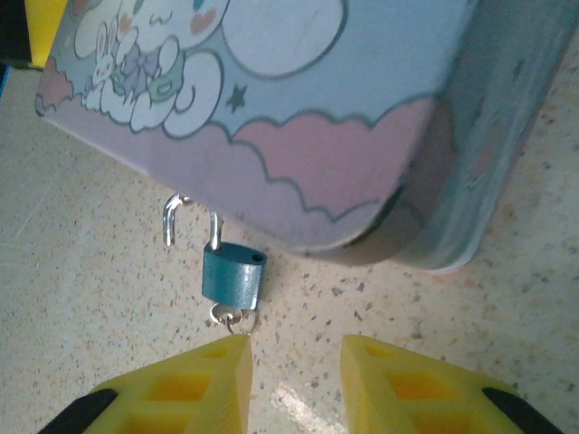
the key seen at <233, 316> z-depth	0.157m
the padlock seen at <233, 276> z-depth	0.137m
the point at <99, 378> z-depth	0.215m
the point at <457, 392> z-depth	0.063m
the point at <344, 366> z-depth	0.089m
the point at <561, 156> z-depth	0.098m
